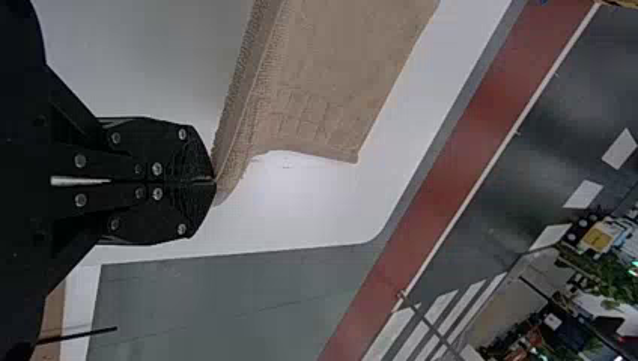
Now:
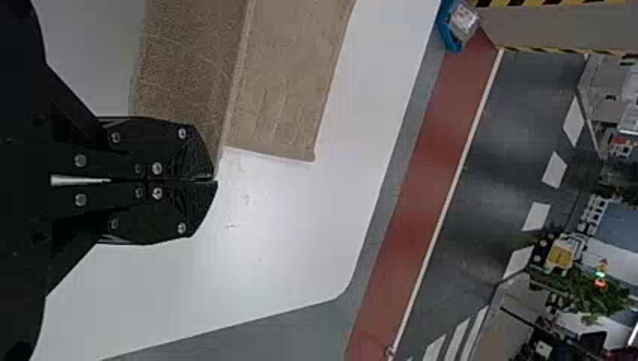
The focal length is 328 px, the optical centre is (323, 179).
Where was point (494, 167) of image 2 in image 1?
[550, 137]
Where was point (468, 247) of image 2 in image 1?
[501, 214]
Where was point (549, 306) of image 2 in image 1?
[571, 284]
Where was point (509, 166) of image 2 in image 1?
[567, 138]
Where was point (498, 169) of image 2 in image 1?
[554, 139]
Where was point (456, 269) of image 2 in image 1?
[483, 233]
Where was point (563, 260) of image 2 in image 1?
[599, 244]
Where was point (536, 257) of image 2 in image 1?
[570, 236]
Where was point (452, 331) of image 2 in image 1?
[465, 288]
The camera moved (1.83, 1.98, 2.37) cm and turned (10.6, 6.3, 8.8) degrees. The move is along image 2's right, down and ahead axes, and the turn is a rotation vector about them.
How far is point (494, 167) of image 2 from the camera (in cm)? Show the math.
Match in image 1: (550, 137)
Lens distortion: small
Corrected for the turn = (550, 137) rotated by (-10.6, -6.3, -8.8) degrees = (494, 170)
Parallax in y = 170 − 167 = 3 px, too small to triangulate
Estimated depth ≈ 362.9 cm
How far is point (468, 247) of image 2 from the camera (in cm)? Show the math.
Match in image 1: (501, 214)
Lens distortion: small
Corrected for the turn = (501, 214) rotated by (-10.6, -6.3, -8.8) degrees = (469, 249)
Parallax in y = 249 − 247 = 2 px, too small to triangulate
Estimated depth ≈ 388.7 cm
